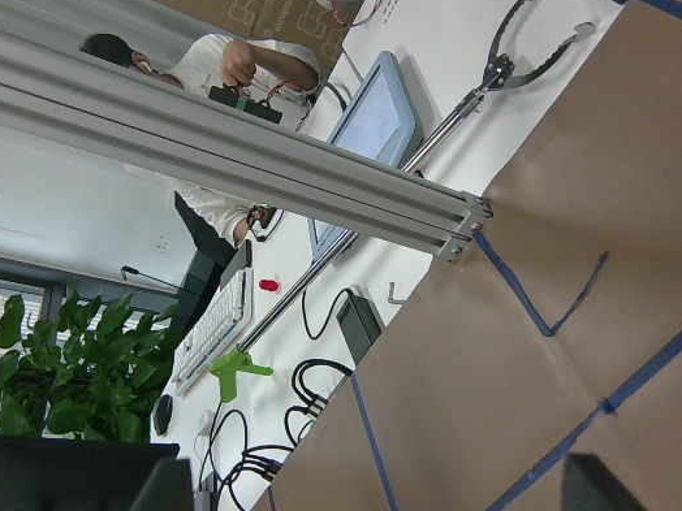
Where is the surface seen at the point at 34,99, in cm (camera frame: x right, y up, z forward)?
(-20.6, 10.5, 40.2)

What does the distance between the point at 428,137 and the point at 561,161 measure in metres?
0.271

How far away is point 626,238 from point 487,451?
0.208 m

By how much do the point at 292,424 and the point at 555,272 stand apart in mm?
543

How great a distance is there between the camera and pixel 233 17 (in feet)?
9.096

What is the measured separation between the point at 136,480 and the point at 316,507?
17.91 inches

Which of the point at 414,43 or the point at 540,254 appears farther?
the point at 414,43

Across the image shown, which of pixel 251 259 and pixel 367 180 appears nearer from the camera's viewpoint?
pixel 367 180

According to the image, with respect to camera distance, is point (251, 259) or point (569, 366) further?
point (251, 259)

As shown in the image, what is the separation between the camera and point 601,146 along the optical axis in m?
0.484

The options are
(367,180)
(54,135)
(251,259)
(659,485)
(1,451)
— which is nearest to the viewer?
(659,485)

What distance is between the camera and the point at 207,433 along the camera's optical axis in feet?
4.275

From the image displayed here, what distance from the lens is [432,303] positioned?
24.50 inches

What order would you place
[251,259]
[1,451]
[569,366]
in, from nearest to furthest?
[569,366]
[1,451]
[251,259]

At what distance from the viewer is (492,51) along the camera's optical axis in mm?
734

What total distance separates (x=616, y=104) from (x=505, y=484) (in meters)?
0.315

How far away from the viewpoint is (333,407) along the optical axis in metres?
0.744

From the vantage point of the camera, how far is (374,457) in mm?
650

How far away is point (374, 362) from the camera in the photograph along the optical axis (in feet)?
2.265

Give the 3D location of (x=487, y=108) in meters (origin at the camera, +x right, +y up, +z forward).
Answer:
(0.178, 0.179, 0.740)

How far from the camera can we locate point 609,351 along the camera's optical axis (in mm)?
437

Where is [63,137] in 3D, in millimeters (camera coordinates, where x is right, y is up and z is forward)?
(-197, 84, 424)

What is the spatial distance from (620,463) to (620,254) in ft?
0.482
